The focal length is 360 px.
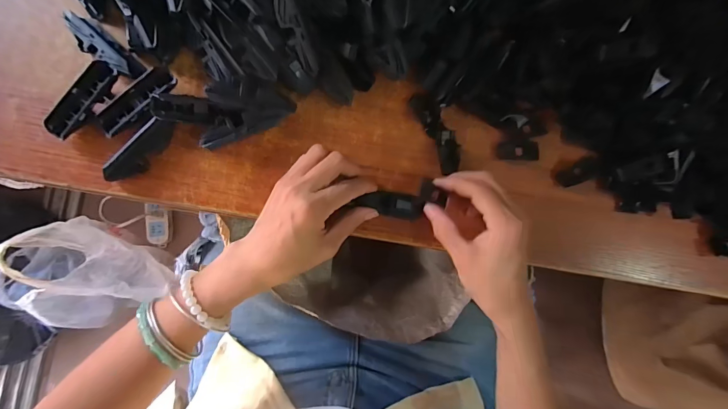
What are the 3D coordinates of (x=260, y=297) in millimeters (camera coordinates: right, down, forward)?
(-121, 109, 417)

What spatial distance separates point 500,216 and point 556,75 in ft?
0.514

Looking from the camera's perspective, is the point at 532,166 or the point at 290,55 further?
the point at 532,166

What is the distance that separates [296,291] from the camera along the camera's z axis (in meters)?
0.441

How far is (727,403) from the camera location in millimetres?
556

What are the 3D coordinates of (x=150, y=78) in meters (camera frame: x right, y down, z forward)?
(-0.179, -0.105, 0.299)

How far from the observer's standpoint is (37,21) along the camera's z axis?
1.043 ft

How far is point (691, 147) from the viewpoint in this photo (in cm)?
31.6

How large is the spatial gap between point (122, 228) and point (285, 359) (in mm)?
576

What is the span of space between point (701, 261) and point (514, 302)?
225 mm

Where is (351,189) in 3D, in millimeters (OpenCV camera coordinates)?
(-10, -12, 294)

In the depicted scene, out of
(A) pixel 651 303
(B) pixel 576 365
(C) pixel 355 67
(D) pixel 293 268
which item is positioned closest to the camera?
(D) pixel 293 268

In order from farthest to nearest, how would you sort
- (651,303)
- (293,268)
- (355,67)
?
(651,303) → (355,67) → (293,268)

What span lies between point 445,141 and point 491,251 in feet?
0.370

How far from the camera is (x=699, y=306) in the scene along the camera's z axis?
601 millimetres

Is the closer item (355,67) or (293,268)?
(293,268)

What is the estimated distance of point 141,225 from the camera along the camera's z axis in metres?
0.827

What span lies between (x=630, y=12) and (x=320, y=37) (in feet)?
0.868

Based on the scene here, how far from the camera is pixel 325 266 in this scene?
484 mm

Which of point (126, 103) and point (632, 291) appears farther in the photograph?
point (632, 291)

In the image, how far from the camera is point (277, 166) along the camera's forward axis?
32.4 centimetres

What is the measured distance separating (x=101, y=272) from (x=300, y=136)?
508 mm

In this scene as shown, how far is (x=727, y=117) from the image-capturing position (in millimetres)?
302
